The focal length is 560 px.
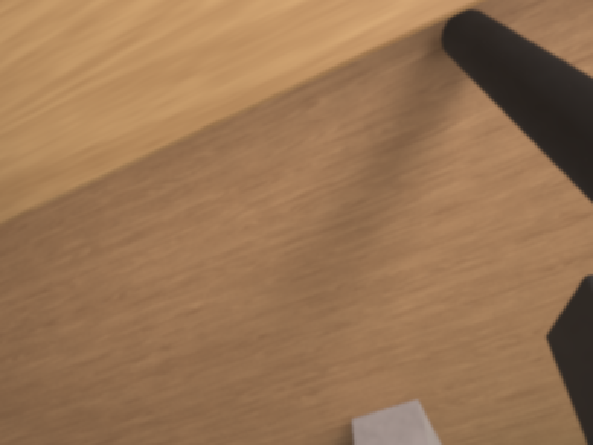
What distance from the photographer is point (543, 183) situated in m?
1.123

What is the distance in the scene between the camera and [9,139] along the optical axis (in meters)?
0.214

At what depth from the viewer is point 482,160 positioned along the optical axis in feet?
3.604

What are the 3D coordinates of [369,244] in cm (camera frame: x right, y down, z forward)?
(15.3, 4.5, 119.7)

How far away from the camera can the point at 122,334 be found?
132.9 cm

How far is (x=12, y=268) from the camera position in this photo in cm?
123.6

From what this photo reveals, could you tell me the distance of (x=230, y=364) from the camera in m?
1.374

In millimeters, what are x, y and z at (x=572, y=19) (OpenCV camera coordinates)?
(471, -349, 964)

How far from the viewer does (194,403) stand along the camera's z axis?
1.441 meters

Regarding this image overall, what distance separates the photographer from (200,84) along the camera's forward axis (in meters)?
0.203

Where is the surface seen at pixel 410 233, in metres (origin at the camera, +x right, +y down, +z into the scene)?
(0.237, 0.022, 1.183)

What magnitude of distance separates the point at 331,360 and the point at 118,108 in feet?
4.011

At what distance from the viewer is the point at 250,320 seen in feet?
4.279
